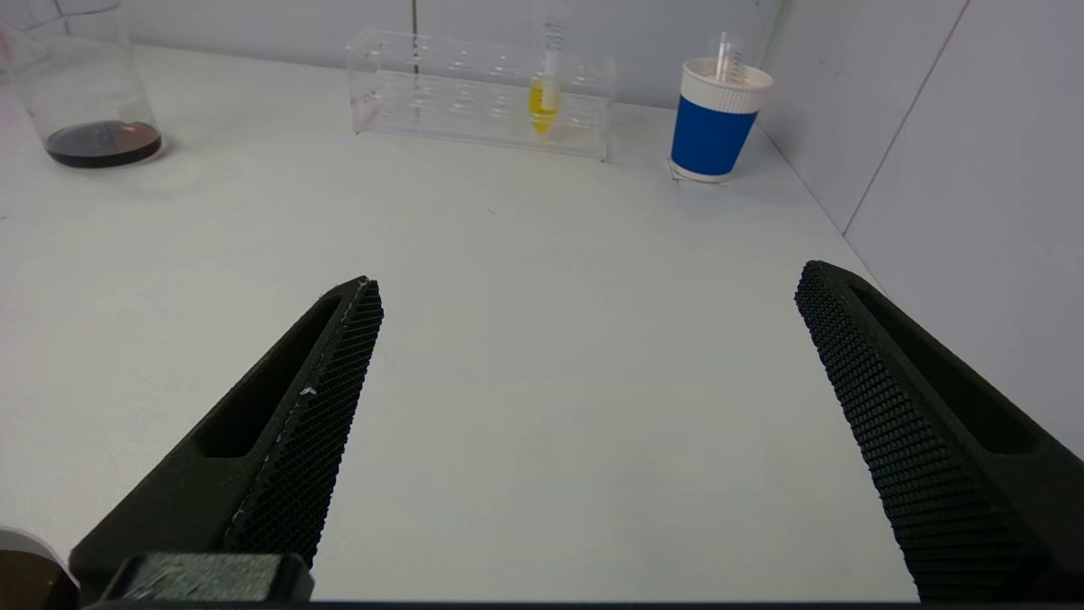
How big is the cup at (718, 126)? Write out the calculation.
True size ≈ 9.0 cm
Edges: (709, 182), (727, 81)
Apparent size = √((727 − 709)² + (182 − 81)²) = 103 px
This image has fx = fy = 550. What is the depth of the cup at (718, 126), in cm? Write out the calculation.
Distance = focal length × true size ÷ apparent size = 550 × 9.0 ÷ 103 = 48.1 cm
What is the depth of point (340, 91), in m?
0.58
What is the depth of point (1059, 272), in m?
0.27
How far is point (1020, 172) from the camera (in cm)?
29.8
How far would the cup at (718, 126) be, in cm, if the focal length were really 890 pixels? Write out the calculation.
Distance = focal length × true size ÷ apparent size = 890 × 9.0 ÷ 103 = 77.8 cm
